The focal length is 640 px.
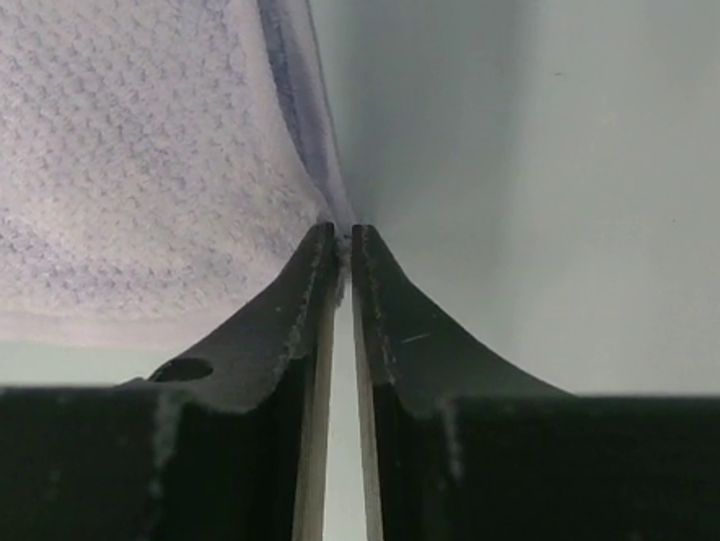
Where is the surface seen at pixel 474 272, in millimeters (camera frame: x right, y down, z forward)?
(27, 0, 152)

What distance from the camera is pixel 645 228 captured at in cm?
13.8

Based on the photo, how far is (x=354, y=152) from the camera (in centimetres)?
14.2

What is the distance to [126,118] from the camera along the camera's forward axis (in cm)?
13.7

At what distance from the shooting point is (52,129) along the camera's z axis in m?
0.139

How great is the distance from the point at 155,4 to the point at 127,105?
0.023 metres

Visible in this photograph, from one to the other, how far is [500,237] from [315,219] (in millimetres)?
42

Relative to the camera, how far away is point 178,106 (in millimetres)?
135

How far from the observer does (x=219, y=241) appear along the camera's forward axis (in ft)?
0.495

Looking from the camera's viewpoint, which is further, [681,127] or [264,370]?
[681,127]

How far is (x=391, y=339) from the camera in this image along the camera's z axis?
84 mm

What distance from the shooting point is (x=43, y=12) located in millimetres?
125

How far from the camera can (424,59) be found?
0.425 feet

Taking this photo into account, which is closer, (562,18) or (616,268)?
(562,18)

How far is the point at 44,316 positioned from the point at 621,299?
0.150 meters

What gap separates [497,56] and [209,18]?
0.192ft

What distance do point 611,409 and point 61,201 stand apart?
0.146 meters

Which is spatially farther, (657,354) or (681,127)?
(657,354)

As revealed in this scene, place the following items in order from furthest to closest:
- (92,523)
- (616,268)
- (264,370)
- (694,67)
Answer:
(616,268) > (694,67) > (264,370) > (92,523)

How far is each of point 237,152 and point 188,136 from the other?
1.1cm

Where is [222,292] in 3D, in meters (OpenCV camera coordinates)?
(-0.034, 0.005, 0.159)

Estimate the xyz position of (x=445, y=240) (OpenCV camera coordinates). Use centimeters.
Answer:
(2.0, -0.7, 14.9)

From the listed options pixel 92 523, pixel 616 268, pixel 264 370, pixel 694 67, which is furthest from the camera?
pixel 616 268
